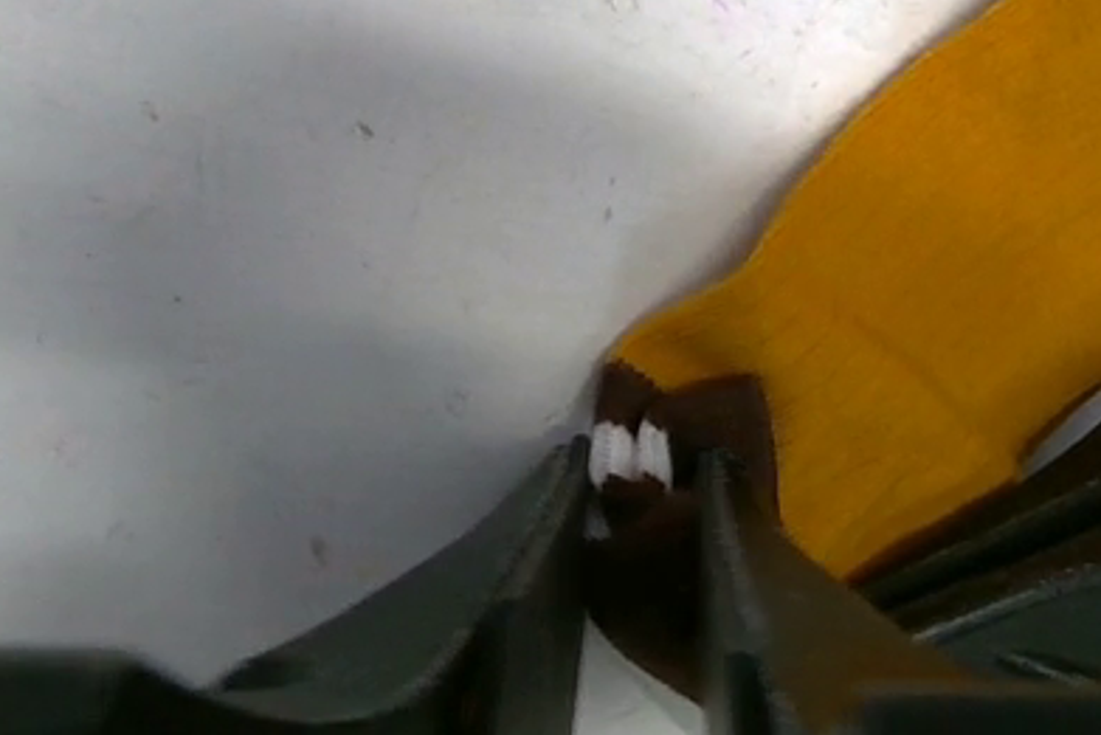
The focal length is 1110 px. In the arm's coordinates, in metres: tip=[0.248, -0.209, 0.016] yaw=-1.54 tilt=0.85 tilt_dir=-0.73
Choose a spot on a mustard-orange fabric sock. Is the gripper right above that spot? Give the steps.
Mustard-orange fabric sock: at (1012, 223)
Spot straight below the gripper: (642, 473)
Offset right in the image ≈ 0.074 m
Offset up in the image ≈ 0.027 m
Image right, in the arm's axes = (cos(yaw), sin(yaw)) = (cos(-1.54), sin(-1.54)) = (0.031, -1.000)
Image up, in the arm's axes = (-sin(yaw), cos(yaw)) = (1.000, 0.031)
Move = offset right × image right + offset up × image up = 0.074 × (0.031, -1.000) + 0.027 × (1.000, 0.031) = (0.029, -0.073) m
New position = tip + move = (0.248, -0.209) + (0.029, -0.073) = (0.277, -0.282) m
Length of the move = √(0.029² + (-0.073)²) = 0.079 m
Lined up (within 0.02 m)? 0.079 ≥ 0.02, so no
